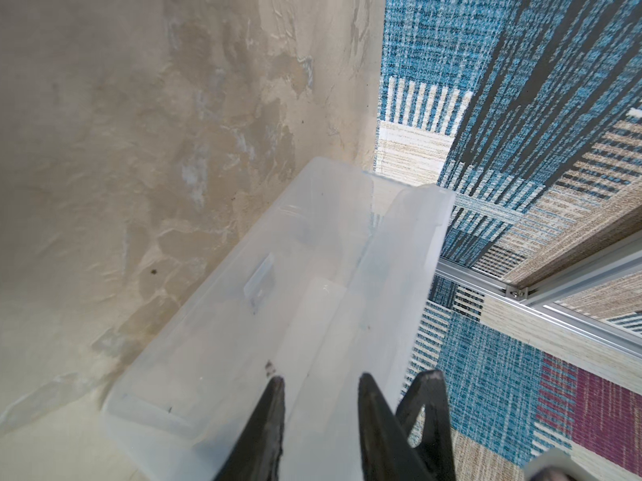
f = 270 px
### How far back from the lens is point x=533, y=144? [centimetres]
33.0 centimetres

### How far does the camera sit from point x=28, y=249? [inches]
2.9 inches

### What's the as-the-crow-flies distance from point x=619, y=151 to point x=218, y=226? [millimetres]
422 millimetres

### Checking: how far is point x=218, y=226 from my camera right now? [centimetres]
14.1 centimetres

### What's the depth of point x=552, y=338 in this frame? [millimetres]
565 millimetres

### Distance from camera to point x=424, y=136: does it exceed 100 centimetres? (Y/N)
N

